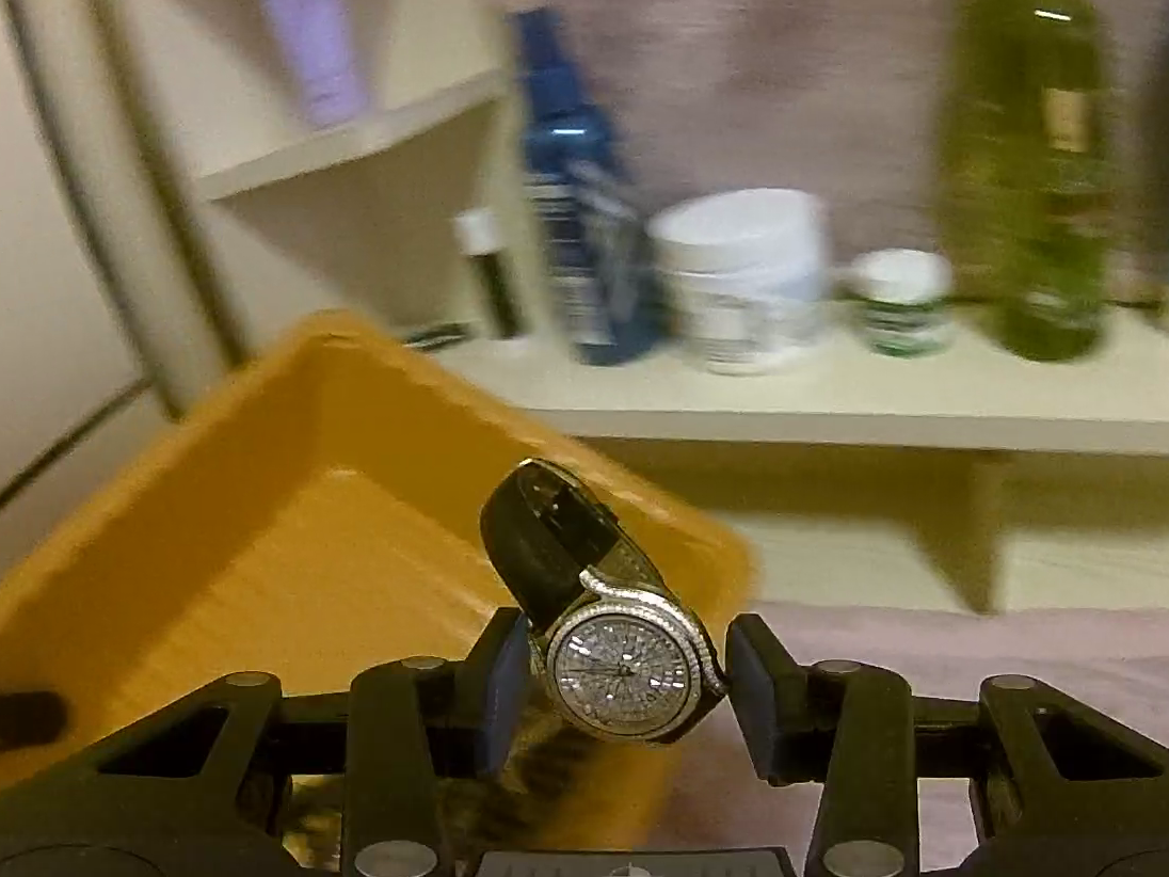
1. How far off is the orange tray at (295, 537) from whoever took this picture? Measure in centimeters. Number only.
31.9
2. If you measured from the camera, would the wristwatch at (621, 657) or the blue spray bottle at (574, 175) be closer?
wristwatch
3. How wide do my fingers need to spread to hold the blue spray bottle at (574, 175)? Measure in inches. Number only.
1.5
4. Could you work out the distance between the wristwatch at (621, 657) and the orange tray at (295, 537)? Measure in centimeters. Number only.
23.7
